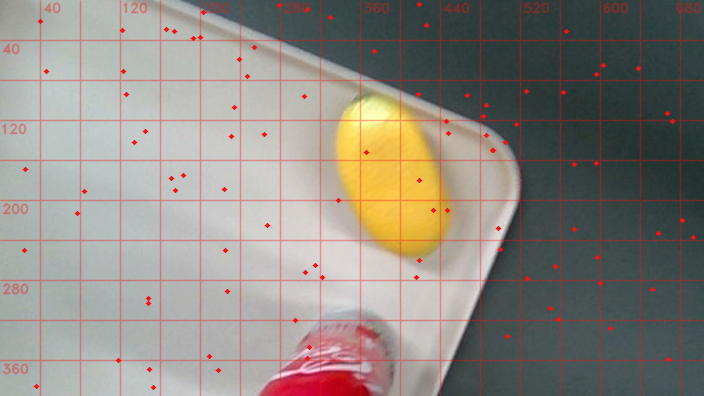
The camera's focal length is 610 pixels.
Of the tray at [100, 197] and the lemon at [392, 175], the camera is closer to the lemon.
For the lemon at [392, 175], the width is 0.046 meters.
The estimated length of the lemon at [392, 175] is 0.085 meters.
